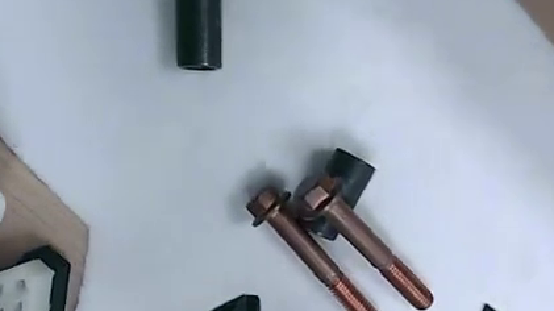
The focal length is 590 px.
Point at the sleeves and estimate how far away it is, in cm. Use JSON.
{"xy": [201, 20], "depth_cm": 21.8}
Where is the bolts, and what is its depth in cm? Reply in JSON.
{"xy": [320, 261], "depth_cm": 23.0}
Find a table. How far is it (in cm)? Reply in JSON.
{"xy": [419, 34], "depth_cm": 22.5}
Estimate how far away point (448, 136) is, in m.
0.231
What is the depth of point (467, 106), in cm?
22.9
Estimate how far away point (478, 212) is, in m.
0.235
